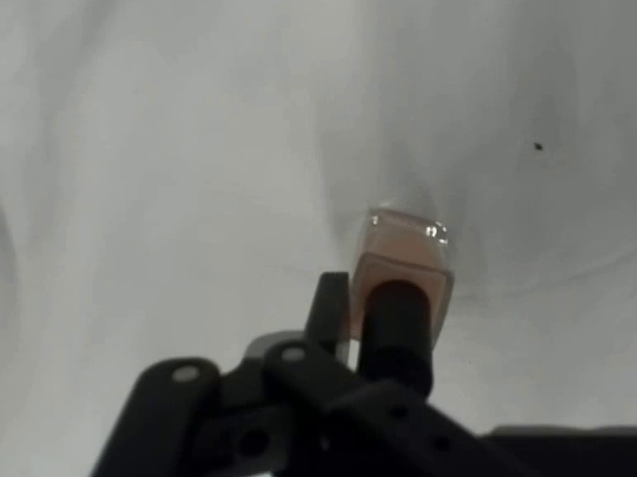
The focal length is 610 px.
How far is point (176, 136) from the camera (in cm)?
19.6
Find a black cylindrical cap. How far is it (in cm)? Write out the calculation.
Location: (398, 339)
Endpoints: (362, 333), (430, 340)
Size in the image = sqrt((430 - 362)^2 + (340 - 333)^2) = 68 px
Real size ≈ 1.6 cm
Depth = focal length * real size / size in the image = 610 * 1.6 / 68 = 14.4 cm
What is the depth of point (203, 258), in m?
0.209
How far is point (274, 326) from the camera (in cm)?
21.8
